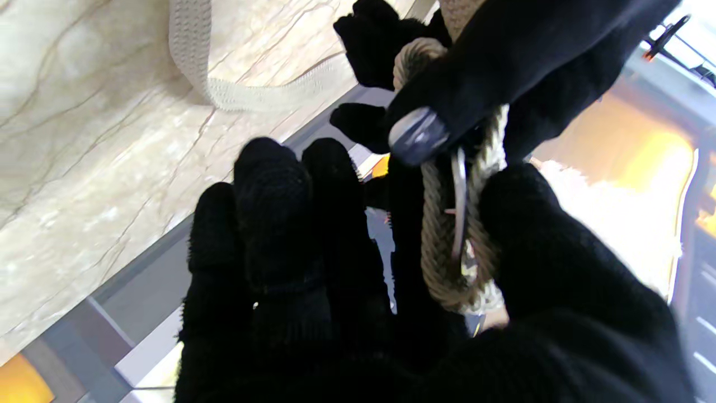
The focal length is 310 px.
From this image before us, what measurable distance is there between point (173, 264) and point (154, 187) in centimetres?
12.1

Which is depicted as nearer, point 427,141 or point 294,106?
point 427,141

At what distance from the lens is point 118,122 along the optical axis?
0.218 meters

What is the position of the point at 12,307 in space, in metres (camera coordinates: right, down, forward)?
(-0.302, 0.093, 0.260)

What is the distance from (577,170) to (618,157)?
123 millimetres

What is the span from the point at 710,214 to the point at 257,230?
2.917ft

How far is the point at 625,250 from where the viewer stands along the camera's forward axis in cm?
51.1

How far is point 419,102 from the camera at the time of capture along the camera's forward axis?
8.5 centimetres

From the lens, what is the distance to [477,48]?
84 millimetres

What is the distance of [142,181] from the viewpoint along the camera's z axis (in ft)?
0.939

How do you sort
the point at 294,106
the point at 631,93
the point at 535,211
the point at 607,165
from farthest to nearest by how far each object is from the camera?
1. the point at 631,93
2. the point at 607,165
3. the point at 294,106
4. the point at 535,211

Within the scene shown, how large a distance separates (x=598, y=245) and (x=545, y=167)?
0.584 metres

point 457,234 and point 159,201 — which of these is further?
point 159,201

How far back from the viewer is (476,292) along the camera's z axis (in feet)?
0.298

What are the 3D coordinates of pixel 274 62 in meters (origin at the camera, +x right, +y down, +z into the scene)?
(-0.088, -0.147, 0.322)

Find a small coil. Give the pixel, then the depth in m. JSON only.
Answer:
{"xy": [455, 225], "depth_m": 0.091}

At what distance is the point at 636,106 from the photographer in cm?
70.1

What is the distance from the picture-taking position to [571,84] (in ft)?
0.362
